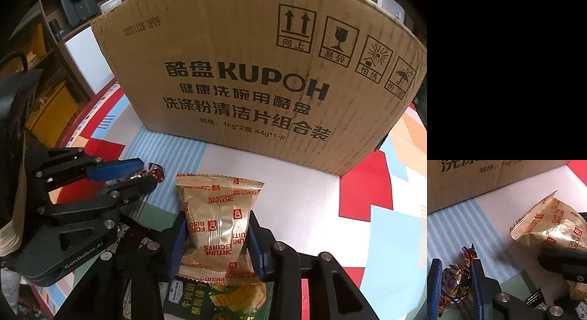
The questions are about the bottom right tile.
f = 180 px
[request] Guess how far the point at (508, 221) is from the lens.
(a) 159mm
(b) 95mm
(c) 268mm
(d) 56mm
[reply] a
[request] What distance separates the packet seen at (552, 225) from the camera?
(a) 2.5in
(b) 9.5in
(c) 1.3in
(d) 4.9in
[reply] d
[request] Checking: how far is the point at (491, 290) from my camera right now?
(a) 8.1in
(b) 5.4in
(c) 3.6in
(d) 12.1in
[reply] c
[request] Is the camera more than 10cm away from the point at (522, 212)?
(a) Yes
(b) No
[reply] a
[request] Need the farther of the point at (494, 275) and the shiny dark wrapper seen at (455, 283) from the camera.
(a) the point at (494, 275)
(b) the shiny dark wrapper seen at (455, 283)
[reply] a
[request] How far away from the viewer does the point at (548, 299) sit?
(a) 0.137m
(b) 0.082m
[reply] a
